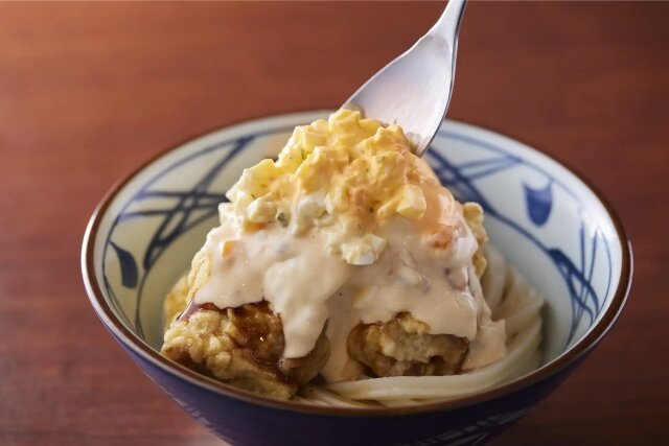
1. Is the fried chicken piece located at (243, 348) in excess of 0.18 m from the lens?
yes
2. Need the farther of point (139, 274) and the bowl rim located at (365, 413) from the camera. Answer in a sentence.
Comparing how far point (139, 274) and the bowl rim located at (365, 413) are from the camera, the farther is point (139, 274).
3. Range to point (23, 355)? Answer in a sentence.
Relative to the camera, point (23, 355) sits at a depth of 55.2 cm.
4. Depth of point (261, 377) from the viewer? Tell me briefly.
Point (261, 377) appears at a camera distance of 45.3 cm.
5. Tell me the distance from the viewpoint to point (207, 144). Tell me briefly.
Point (207, 144) has a depth from the camera of 55.9 cm.
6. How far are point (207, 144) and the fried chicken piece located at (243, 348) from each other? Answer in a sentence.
Measured in 3D, the distance from point (207, 144) to the fried chicken piece located at (243, 348) is 13.1 cm.
